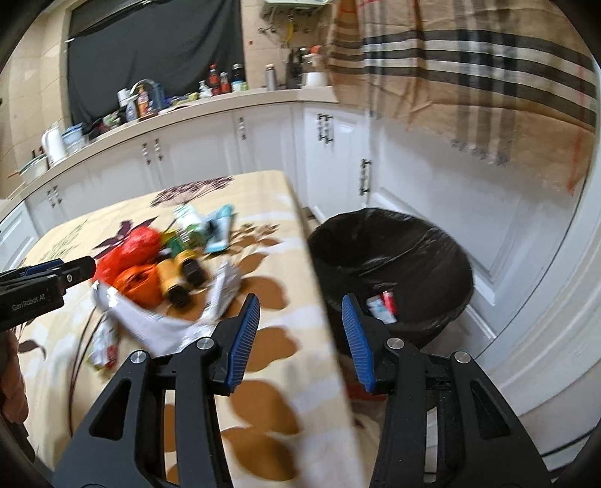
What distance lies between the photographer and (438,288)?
34.3 cm

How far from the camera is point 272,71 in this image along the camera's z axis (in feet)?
4.046

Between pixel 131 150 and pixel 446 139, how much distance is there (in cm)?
127.0

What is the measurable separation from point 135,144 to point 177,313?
1.135 metres

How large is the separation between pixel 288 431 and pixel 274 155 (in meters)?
1.206

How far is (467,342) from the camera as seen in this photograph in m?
0.389

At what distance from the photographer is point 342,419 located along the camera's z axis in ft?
0.350

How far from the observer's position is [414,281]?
38.4cm

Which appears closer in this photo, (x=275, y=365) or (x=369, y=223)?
(x=275, y=365)

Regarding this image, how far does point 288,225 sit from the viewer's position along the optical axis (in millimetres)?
273

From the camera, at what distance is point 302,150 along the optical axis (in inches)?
46.75

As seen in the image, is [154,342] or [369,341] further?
[154,342]

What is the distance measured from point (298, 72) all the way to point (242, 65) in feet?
1.459

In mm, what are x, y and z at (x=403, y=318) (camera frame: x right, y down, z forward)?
(181, 135, 366)

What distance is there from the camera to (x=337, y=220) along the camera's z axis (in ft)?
1.388

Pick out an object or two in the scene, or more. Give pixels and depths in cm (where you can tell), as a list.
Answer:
- checked cloth [470, 68]
- black-lined bin [391, 259]: 42.5 cm
- yellow roll [173, 278]: 18.1 cm

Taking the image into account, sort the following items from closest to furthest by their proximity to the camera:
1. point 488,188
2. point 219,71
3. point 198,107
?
point 488,188, point 198,107, point 219,71

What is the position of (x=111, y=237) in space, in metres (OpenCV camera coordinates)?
(-0.319, -0.007, 0.291)
